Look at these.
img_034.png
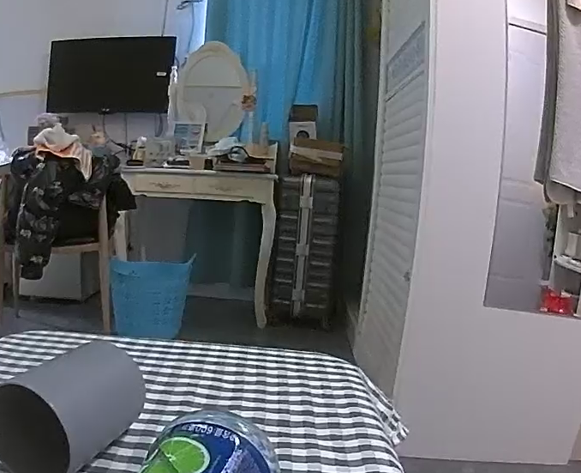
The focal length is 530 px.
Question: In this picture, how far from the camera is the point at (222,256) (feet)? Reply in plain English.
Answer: Depth: 9.1 ft.

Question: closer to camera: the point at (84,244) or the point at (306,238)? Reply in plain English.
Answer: The point at (84,244) is nearer the lens.

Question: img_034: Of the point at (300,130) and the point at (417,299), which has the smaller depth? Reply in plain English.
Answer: Closer: the point at (417,299)

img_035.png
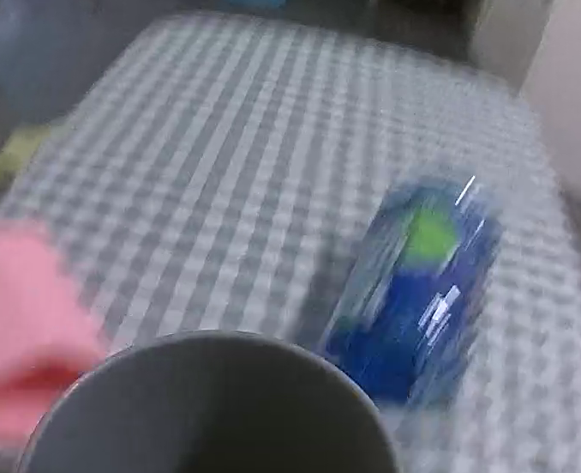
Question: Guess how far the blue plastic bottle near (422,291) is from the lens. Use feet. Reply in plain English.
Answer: Around 0.7 ft.

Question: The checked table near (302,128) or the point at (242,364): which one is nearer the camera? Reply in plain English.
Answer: The point at (242,364) sits closer.

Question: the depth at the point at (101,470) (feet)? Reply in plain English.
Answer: 0.3 ft.

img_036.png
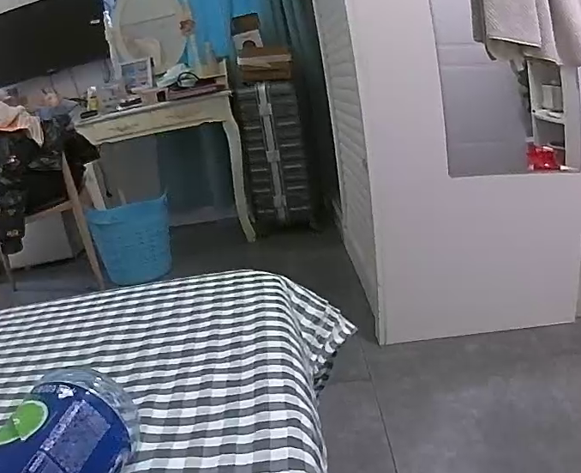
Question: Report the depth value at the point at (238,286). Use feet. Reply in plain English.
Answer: 1.8 ft or so.

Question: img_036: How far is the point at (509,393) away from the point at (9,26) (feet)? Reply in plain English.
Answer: Around 9.5 ft, point to point.

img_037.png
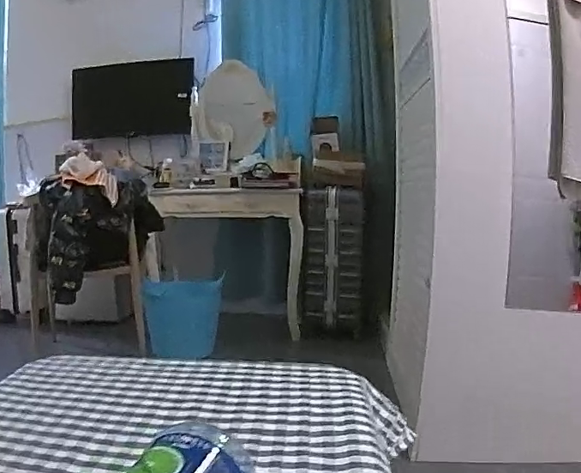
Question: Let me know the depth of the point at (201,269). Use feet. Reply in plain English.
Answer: Somewhere near 9.4 ft.

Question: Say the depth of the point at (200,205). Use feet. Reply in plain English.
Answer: Estimated at 8.0 ft.

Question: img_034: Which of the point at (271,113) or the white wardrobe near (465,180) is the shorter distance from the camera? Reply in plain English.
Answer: The white wardrobe near (465,180), by the look of it.

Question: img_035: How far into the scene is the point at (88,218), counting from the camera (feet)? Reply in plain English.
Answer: 1.0 ft, roughly.

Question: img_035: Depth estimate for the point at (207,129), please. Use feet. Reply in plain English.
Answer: Around 1.3 ft.

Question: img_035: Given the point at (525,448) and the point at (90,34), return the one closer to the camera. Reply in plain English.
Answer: The point at (525,448).

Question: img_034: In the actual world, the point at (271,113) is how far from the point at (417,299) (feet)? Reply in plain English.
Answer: About 5.7 ft, straight-line.

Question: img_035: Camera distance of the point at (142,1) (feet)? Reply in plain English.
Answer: It's roughly 6.2 ft from the lens.

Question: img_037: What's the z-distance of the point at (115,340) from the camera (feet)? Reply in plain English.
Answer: Somewhere near 7.6 ft.

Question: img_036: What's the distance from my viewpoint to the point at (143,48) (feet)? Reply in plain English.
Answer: 8.3 ft from the camera.

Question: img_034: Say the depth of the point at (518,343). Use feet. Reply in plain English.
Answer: About 4.2 ft from the camera.

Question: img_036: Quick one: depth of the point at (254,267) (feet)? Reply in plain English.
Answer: Maybe 7.0 ft.

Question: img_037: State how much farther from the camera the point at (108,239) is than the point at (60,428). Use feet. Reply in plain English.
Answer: 5.0 ft behind.

